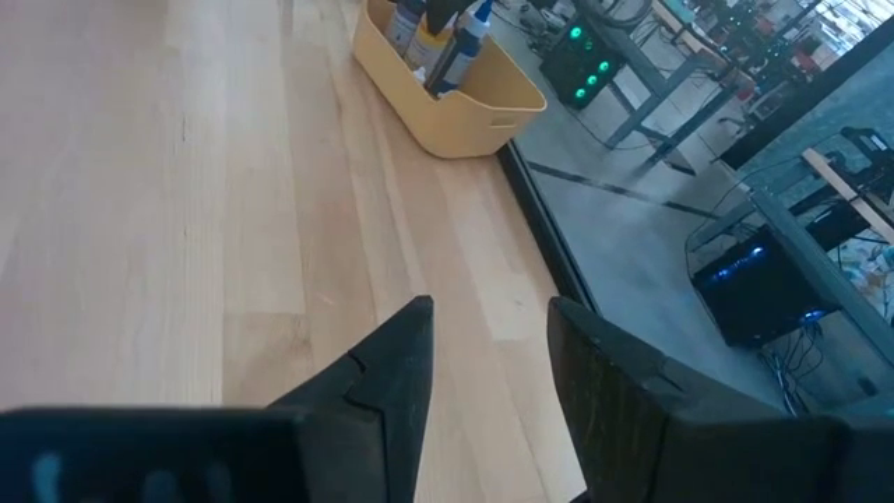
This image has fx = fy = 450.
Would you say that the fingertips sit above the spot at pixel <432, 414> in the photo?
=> Yes.
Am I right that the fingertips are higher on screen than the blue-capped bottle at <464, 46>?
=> No.
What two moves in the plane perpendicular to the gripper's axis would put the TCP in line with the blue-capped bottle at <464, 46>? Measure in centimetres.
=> Right: 0.8 centimetres and up: 8.7 centimetres.
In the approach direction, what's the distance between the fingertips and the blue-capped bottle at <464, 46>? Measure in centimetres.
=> 42.3 centimetres.
